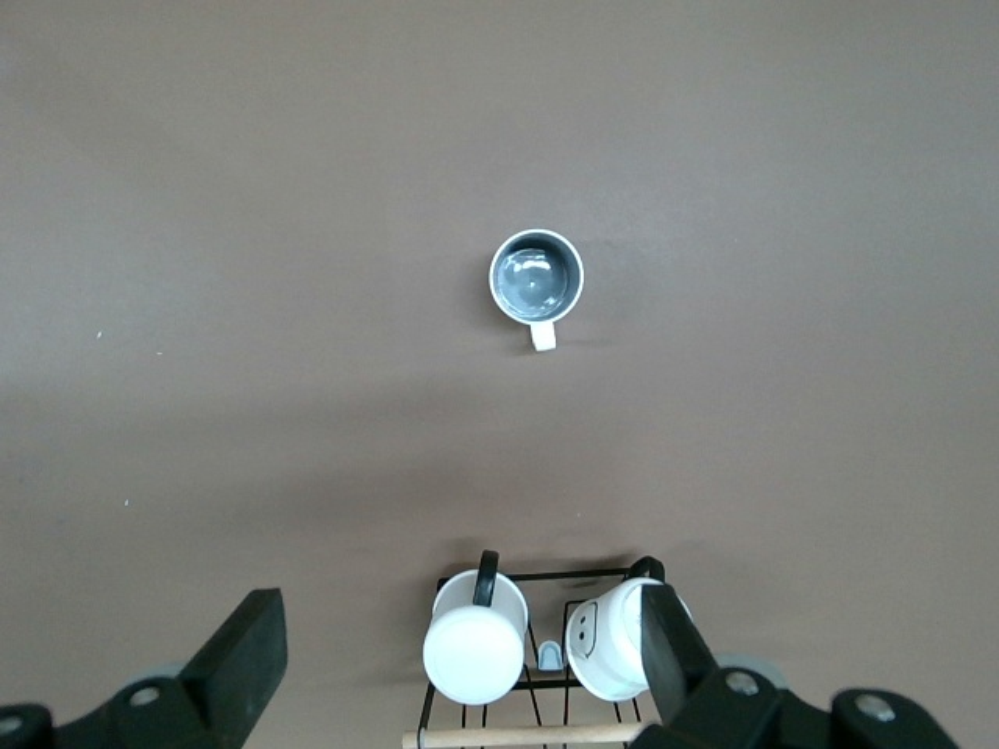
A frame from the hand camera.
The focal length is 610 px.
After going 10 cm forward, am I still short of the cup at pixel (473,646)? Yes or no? yes
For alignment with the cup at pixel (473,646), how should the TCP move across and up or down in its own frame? left by 1.1 cm, down by 20.3 cm
